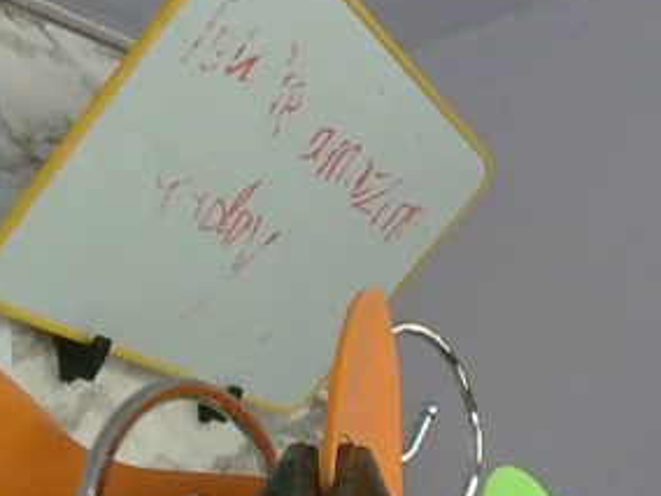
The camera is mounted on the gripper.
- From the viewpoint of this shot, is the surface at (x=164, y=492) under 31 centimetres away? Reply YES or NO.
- YES
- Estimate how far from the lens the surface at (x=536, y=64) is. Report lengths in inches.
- Depth: 36.3 inches.
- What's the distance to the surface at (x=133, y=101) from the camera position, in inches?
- It's roughly 20.8 inches from the lens.
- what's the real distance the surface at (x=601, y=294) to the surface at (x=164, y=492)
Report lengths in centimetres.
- 77.7 centimetres
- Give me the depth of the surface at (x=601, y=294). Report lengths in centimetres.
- About 86.9 centimetres.
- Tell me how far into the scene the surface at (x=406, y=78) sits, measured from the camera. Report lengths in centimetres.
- Looks like 65.2 centimetres.
